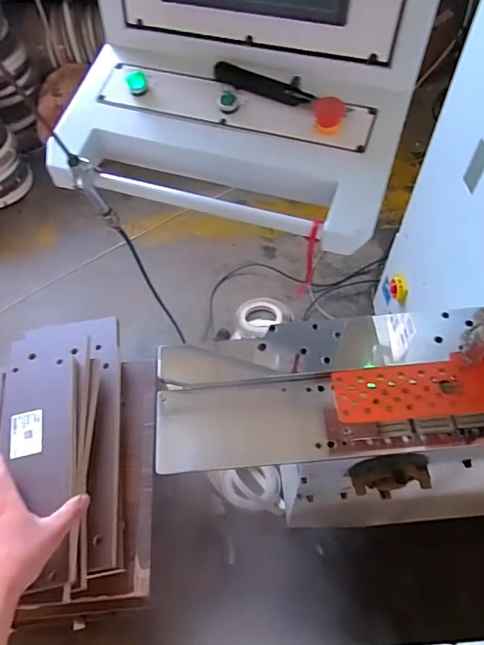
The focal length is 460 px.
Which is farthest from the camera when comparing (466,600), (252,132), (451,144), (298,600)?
(298,600)

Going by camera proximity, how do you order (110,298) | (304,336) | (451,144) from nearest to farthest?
(304,336)
(451,144)
(110,298)

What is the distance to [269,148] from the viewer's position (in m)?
0.66

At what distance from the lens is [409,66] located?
25.91 inches

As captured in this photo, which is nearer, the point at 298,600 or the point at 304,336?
the point at 304,336

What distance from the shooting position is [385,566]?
4.271ft

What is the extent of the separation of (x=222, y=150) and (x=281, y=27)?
0.19 meters

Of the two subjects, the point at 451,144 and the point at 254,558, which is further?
the point at 254,558

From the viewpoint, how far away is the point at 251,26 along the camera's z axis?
67.5cm

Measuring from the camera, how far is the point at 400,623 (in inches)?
49.50

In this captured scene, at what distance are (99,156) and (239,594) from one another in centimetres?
127.5

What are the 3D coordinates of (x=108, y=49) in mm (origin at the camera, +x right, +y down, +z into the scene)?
(-220, -449, 756)

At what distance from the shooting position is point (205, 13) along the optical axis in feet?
2.27

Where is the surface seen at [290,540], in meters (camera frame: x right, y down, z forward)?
(0.146, 0.664, 1.400)

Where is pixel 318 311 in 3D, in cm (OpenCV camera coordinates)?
(32.1, -4.5, 193.4)

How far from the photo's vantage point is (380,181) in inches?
24.94

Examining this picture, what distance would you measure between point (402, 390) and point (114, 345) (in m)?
0.48

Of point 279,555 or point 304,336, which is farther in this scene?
point 279,555

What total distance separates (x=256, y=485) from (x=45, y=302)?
132.4cm

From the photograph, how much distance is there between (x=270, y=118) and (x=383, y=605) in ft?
4.27

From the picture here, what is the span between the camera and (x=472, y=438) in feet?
2.36

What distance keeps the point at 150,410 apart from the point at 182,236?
1.55 metres

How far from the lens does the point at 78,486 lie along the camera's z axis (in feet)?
1.99
